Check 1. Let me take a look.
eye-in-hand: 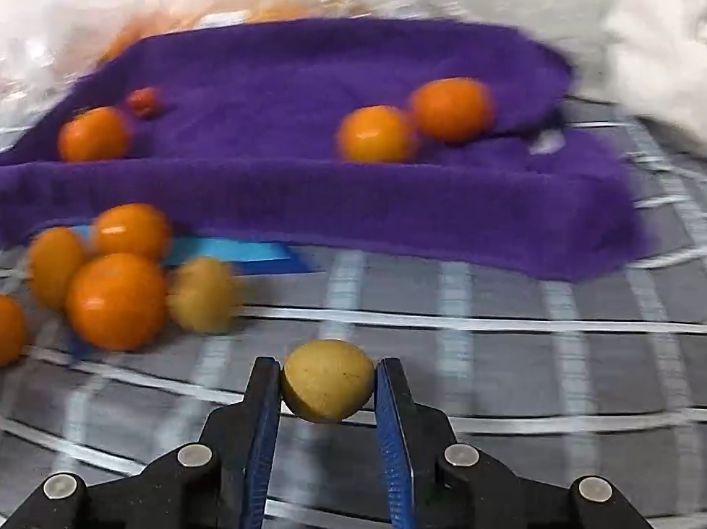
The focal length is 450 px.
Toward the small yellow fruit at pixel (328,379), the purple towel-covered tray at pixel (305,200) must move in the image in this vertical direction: down.
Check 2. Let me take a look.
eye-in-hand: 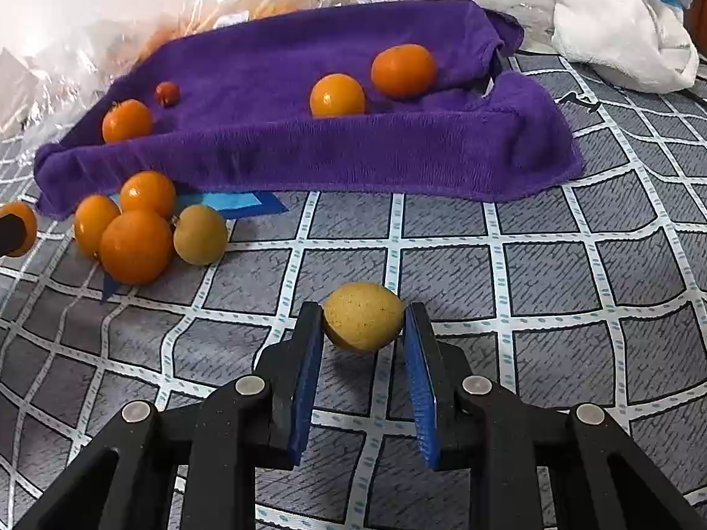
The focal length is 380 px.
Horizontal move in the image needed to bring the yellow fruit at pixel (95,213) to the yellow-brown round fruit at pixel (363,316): right.
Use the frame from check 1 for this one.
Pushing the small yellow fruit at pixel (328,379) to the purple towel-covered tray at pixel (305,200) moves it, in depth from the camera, farther
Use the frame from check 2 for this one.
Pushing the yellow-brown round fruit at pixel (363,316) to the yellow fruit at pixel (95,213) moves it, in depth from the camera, farther
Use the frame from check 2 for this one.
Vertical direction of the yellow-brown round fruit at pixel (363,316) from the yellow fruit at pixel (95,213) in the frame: down
